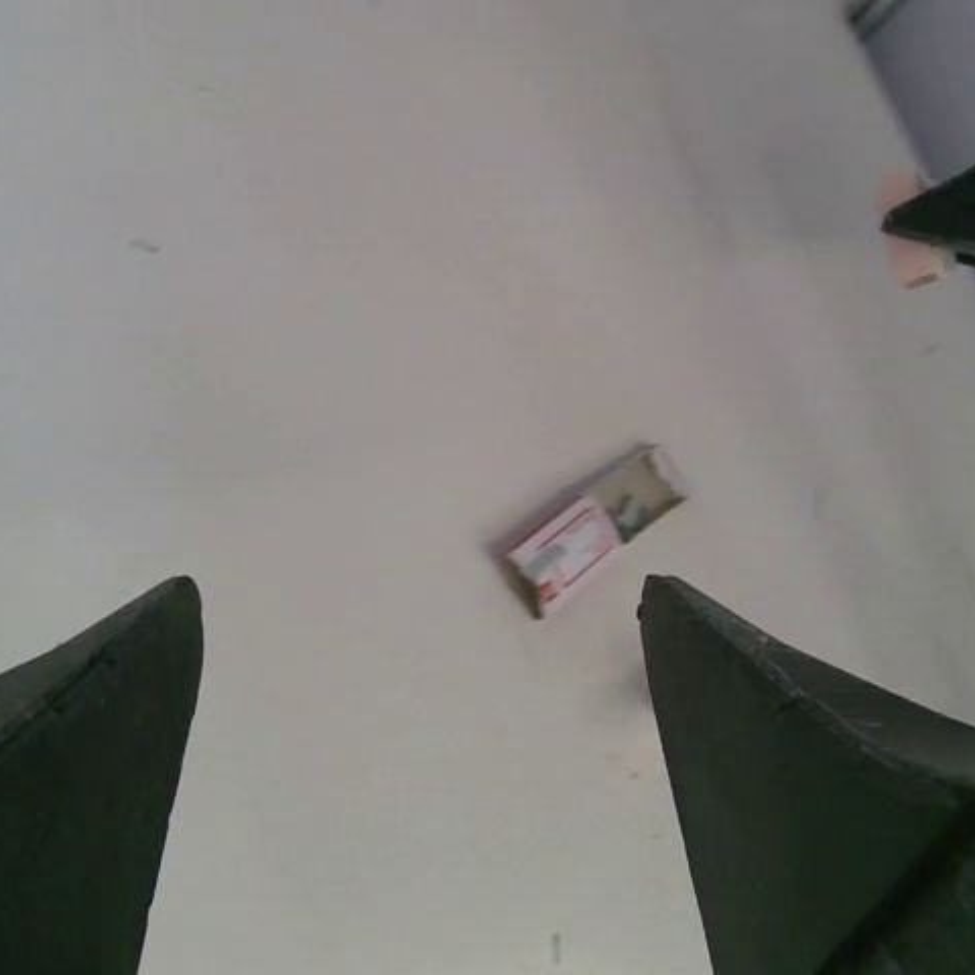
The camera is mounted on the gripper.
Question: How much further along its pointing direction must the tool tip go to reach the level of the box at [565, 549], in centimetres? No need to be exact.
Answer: 19cm

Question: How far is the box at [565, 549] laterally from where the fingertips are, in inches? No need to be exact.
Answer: Right 3in

